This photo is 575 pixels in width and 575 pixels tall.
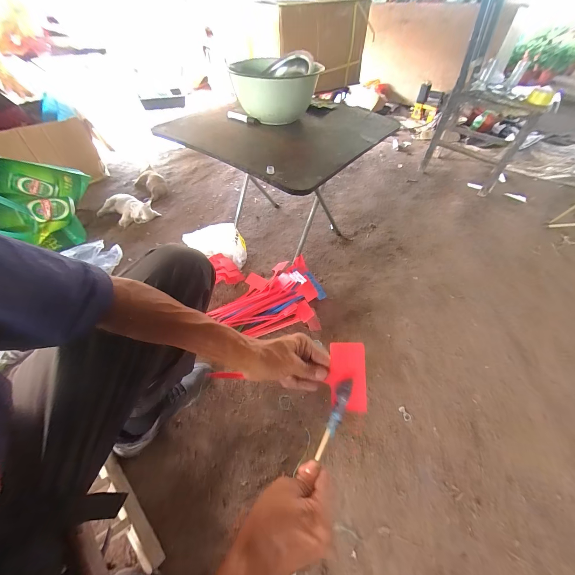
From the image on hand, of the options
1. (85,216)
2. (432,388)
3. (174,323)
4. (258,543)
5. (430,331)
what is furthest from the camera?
(85,216)

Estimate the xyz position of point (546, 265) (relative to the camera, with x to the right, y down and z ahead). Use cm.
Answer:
(111.4, -9.3, 107.4)

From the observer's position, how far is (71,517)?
12.63 inches

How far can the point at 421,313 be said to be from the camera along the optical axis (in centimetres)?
91.4

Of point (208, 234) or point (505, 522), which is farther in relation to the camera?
point (208, 234)

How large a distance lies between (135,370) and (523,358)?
111.6cm

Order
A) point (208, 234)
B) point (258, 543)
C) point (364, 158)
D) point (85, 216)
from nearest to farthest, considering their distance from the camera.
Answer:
1. point (258, 543)
2. point (208, 234)
3. point (85, 216)
4. point (364, 158)

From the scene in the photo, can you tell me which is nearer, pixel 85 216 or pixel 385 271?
pixel 385 271

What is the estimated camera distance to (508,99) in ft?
3.670

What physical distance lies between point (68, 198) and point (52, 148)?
555 millimetres

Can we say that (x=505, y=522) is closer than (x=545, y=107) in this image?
Yes

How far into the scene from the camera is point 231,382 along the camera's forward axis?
0.739 m

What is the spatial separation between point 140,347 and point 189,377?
31.9 cm

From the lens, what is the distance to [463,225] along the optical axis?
1240 mm

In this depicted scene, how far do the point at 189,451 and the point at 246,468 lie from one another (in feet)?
0.497

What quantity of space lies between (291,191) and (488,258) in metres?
1.021

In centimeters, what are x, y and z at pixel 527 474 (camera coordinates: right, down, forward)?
(59.2, 46.1, 61.6)

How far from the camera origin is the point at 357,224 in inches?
48.98

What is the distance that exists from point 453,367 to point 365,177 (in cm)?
115.6

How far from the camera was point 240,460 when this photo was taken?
632mm

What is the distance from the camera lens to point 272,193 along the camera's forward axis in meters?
1.391

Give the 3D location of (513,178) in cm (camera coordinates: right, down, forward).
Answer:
(137.1, -66.1, 151.4)

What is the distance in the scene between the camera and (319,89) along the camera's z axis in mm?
1396
